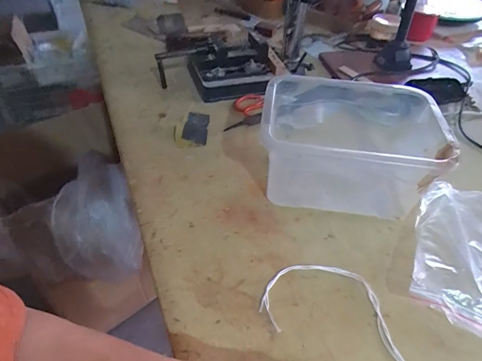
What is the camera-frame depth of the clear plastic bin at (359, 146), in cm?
51.9
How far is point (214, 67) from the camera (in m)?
0.680
